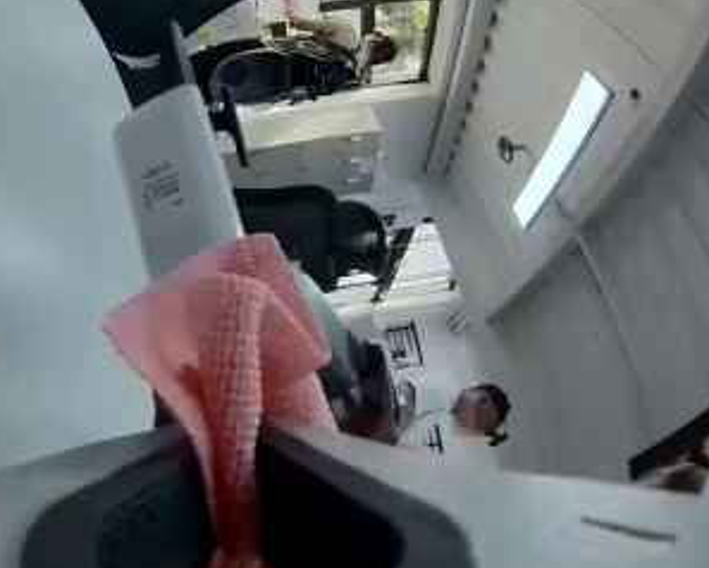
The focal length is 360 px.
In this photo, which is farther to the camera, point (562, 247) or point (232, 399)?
point (562, 247)

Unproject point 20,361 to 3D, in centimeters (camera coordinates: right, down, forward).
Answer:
(-17.6, 4.9, 14.0)

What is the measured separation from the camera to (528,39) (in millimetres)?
2537

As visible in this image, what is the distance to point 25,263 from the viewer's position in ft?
0.494

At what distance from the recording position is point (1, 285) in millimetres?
130

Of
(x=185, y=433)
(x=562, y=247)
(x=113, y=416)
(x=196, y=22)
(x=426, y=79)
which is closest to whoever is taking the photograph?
(x=185, y=433)

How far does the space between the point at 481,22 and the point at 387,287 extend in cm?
337.3

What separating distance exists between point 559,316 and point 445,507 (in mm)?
3299

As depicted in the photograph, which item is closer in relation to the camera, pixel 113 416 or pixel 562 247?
pixel 113 416

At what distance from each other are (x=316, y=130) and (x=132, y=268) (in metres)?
3.172

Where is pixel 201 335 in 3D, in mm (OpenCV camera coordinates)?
(-40, 15, 91)

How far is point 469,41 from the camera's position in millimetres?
2982

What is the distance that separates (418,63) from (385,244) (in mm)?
3212

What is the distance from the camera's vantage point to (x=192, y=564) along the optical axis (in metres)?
0.082

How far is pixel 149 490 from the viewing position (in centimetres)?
6.3

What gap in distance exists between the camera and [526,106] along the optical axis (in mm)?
2825

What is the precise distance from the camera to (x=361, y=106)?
334.7 centimetres

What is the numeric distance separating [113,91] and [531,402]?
3.864m

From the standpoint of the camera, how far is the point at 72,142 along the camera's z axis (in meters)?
0.206

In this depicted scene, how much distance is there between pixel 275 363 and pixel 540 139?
329.3 centimetres

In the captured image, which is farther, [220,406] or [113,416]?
[113,416]

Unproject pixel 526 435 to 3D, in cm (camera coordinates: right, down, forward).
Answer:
(170.3, 144.6, 348.3)

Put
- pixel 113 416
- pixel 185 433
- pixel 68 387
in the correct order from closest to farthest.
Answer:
pixel 185 433
pixel 68 387
pixel 113 416
